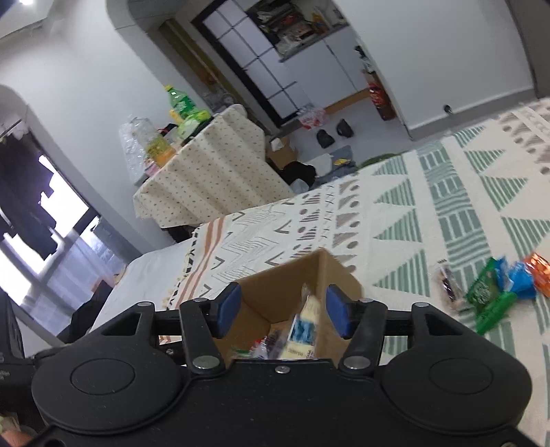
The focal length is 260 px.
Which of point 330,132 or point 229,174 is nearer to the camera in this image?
point 229,174

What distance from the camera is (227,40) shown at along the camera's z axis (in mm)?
2499

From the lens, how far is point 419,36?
0.856 metres

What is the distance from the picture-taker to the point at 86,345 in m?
0.050

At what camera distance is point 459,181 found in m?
0.310

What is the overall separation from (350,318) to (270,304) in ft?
0.810

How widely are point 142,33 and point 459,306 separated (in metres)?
2.224

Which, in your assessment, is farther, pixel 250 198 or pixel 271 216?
pixel 250 198

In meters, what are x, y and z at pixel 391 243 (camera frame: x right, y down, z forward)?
(0.149, 0.025, 0.329)

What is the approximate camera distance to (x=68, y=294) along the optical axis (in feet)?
6.223

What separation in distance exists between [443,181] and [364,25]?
1080mm

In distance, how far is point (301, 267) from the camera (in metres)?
0.271

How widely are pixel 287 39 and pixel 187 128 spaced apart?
7.229 ft

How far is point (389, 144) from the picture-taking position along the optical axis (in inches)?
54.95

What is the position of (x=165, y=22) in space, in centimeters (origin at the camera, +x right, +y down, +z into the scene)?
(-150.9, -262.2, 224.3)

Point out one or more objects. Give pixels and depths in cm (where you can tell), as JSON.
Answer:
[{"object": "blue label", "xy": [304, 325]}, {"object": "cloth-covered table", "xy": [213, 172], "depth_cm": 82.2}, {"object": "green packet", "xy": [483, 289], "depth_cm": 17.5}]

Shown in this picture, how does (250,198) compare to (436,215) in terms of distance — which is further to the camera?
(250,198)

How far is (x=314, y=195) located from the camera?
54.4 cm
